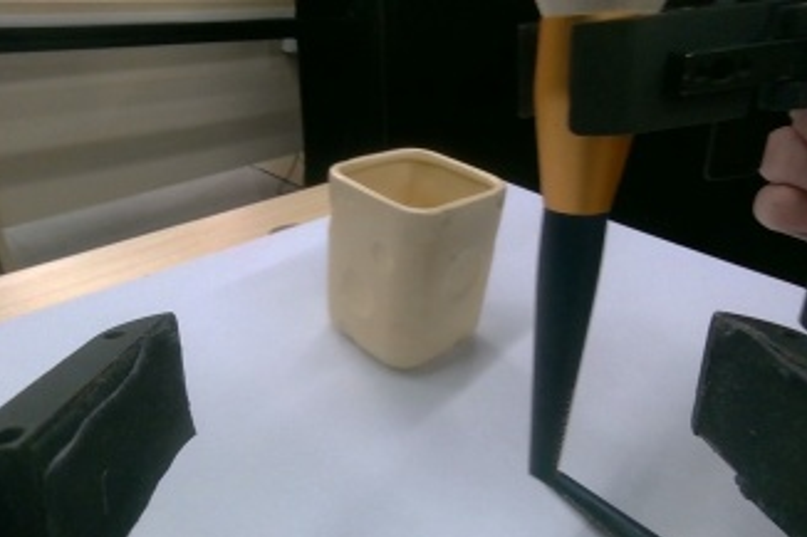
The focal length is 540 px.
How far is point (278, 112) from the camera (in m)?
1.751
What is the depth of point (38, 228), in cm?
140.0
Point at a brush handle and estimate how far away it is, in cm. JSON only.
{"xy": [563, 335], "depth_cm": 15.9}
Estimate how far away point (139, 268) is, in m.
0.442
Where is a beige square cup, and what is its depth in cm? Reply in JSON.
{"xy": [417, 253], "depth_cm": 27.8}
